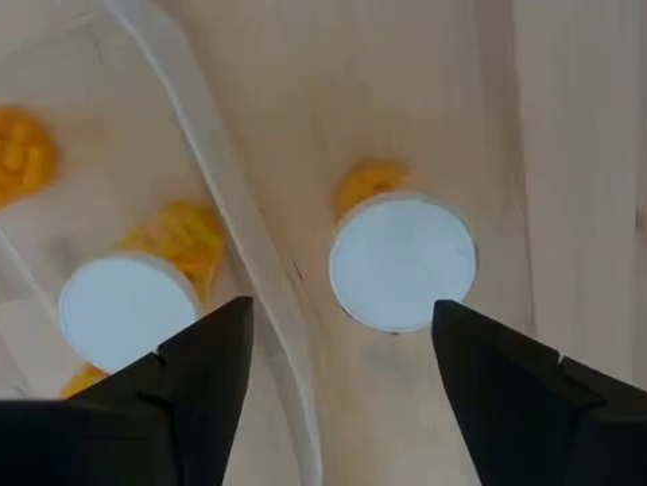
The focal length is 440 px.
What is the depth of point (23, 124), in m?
0.17
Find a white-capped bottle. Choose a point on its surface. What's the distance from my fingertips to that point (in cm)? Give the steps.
Where the fingertips would meet: at (352, 324), depth: about 11.0 cm
White-capped bottle: at (402, 261), depth: about 13.3 cm
Forward = object depth - fingertip depth = 13.3 - 11.0 = 2.3 cm
Right of the fingertips: about 1.7 cm
Down from the fingertips: about -1.5 cm
Total distance = sqrt(forward^2 + right^2 + down^2) = sqrt(2.3^2 + 1.7^2 + (-1.5)^2) = 3.2 cm
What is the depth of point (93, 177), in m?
0.19
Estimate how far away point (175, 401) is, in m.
0.06
